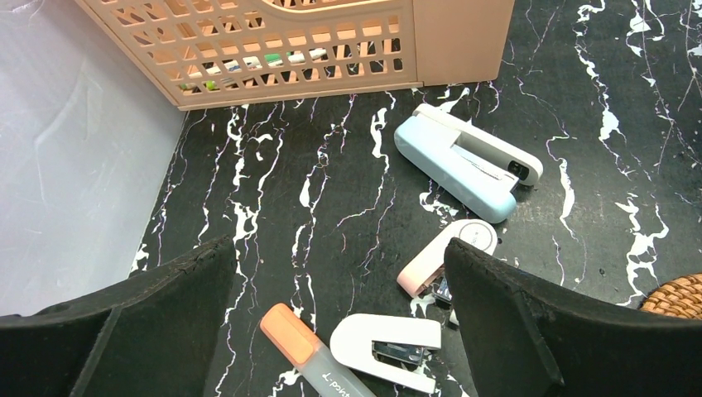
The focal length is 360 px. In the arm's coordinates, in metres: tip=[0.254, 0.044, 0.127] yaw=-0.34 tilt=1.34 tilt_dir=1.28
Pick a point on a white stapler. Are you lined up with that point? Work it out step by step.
White stapler: at (386, 335)
Spot straight below the gripper: (375, 299)
Gap right in the image ≈ 0.009 m
Gap up in the image ≈ -0.026 m
Image right, in the arm's axes = (cos(yaw), sin(yaw)) = (cos(-0.34), sin(-0.34)) = (0.943, -0.333)
Image up, in the arm's axes = (-sin(yaw), cos(yaw)) = (0.333, 0.943)
Move = gap right · image right + gap up · image up = 0.009 · (0.943, -0.333) + (-0.026) · (0.333, 0.943) = (0.000, -0.028) m
New position = tip + move = (0.254, 0.044) + (0.000, -0.028) = (0.254, 0.016) m
Distance to move = √(0.000² + (-0.028)²) = 0.028 m
Lined up (within 0.02 m)? 0.028 ≥ 0.02, so no
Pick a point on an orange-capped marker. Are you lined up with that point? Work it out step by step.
Orange-capped marker: at (332, 380)
Spot straight below the gripper: (375, 299)
Gap right in the image ≈ -0.027 m
Gap up in the image ≈ -0.051 m
Image right, in the arm's axes = (cos(yaw), sin(yaw)) = (cos(-0.34), sin(-0.34)) = (0.943, -0.333)
Image up, in the arm's axes = (-sin(yaw), cos(yaw)) = (0.333, 0.943)
Move = gap right · image right + gap up · image up = -0.027 · (0.943, -0.333) + (-0.051) · (0.333, 0.943) = (-0.042, -0.039) m
New position = tip + move = (0.254, 0.044) + (-0.042, -0.039) = (0.212, 0.005) m
Distance to move = √((-0.042)² + (-0.039)²) = 0.057 m
Lined up (within 0.02 m)? 0.057 ≥ 0.02, so no
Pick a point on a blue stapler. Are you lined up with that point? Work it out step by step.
Blue stapler: at (476, 165)
Spot straight below the gripper: (375, 299)
Gap right in the image ≈ 0.079 m
Gap up in the image ≈ 0.086 m
Image right, in the arm's axes = (cos(yaw), sin(yaw)) = (cos(-0.34), sin(-0.34)) = (0.943, -0.333)
Image up, in the arm's axes = (-sin(yaw), cos(yaw)) = (0.333, 0.943)
Move = gap right · image right + gap up · image up = 0.079 · (0.943, -0.333) + 0.086 · (0.333, 0.943) = (0.103, 0.055) m
New position = tip + move = (0.254, 0.044) + (0.103, 0.055) = (0.357, 0.099) m
Distance to move = √(0.103² + 0.055²) = 0.117 m
Lined up (within 0.02 m)? 0.117 ≥ 0.02, so no
